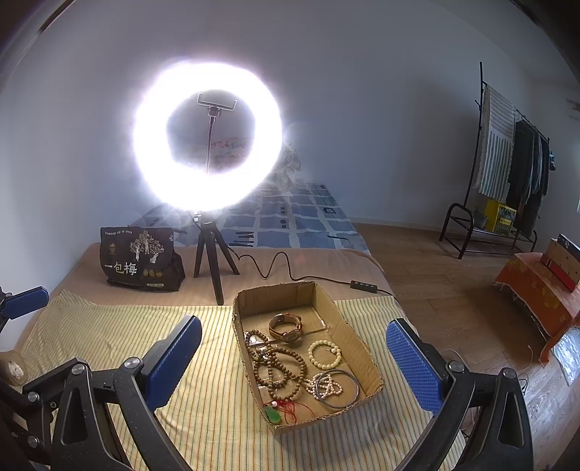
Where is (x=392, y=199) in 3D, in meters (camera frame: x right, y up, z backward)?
(0.860, 0.447, -1.731)

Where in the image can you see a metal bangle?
(337, 390)

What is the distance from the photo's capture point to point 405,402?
268 mm

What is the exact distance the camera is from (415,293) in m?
1.039

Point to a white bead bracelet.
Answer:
[325, 354]

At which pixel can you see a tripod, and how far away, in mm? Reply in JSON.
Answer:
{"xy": [210, 254], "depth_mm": 447}

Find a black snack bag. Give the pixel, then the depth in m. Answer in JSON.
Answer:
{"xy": [140, 259], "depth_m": 0.441}

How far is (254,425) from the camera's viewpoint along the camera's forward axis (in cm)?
24.1

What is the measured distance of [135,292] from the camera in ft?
1.465

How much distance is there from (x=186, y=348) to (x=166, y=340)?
1.1 centimetres

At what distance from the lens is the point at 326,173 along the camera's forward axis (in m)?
1.630

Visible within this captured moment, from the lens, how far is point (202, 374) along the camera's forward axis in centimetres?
30.2

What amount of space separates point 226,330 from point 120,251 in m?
0.335

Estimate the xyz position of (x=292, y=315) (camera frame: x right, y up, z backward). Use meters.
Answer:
(0.002, -0.120, -0.407)

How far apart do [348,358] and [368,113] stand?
1.677m

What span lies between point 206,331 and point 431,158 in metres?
2.021

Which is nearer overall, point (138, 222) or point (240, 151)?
point (138, 222)

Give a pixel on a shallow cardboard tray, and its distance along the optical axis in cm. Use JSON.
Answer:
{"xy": [366, 353], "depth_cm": 30.3}

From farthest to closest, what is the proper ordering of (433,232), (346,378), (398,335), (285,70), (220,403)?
(433,232), (285,70), (346,378), (220,403), (398,335)

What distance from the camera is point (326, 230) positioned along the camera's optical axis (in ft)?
2.822

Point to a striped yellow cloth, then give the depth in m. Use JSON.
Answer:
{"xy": [203, 428], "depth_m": 0.223}

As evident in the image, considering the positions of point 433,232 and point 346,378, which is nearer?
point 346,378

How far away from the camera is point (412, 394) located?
27.9cm
